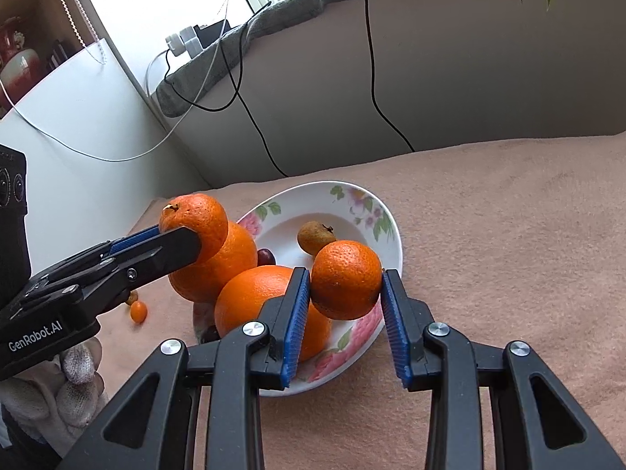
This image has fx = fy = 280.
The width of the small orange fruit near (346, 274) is 1.2 inches.
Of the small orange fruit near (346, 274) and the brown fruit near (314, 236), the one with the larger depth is the brown fruit.
